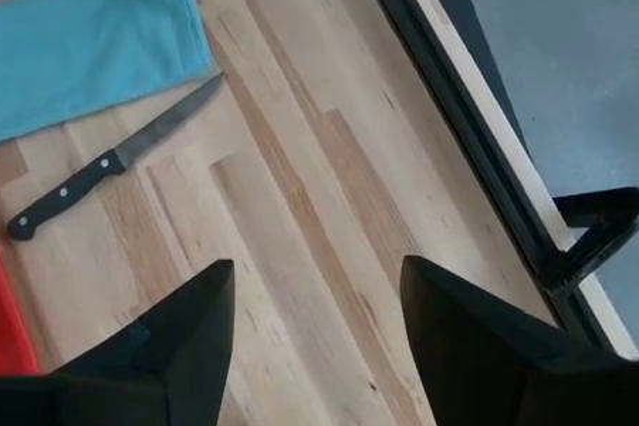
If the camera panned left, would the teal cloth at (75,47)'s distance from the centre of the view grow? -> No
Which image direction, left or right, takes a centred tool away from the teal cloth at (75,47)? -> Right
